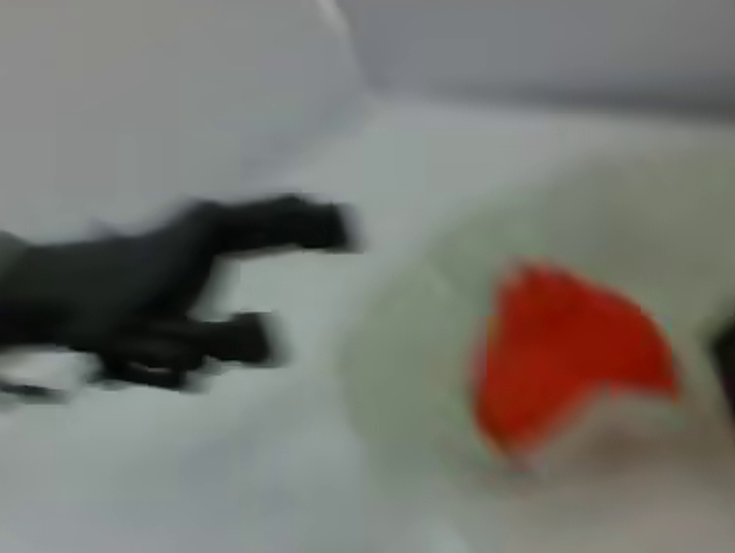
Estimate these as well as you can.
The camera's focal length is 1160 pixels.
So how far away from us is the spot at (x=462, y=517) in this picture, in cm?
roughly 49.8 cm

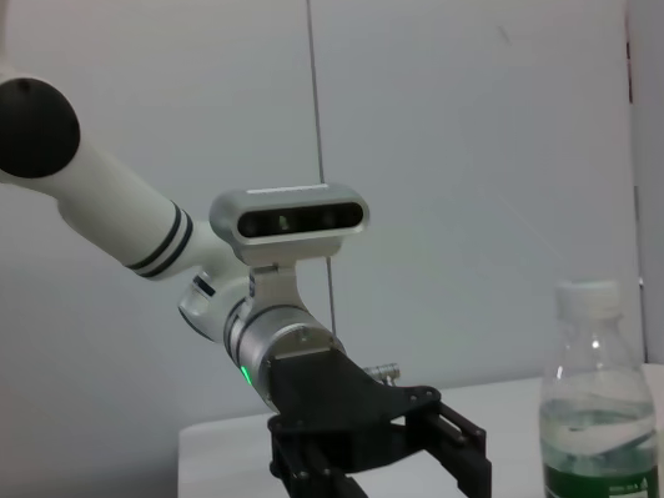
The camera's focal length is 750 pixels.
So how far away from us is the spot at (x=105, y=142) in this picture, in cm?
roughly 81.3 cm

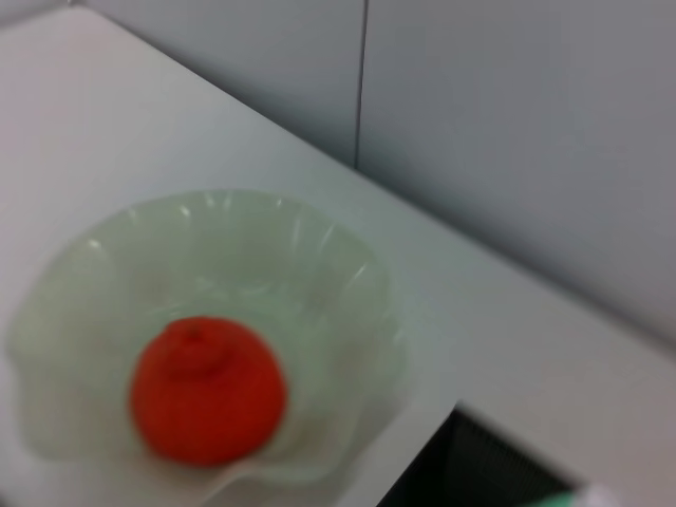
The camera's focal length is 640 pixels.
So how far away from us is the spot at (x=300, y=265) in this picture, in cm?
roughly 43.0 cm

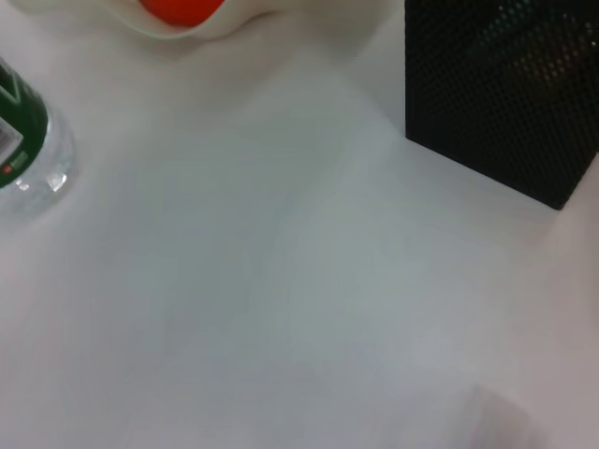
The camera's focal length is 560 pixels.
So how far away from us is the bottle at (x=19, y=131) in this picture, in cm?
roughly 22.8 cm

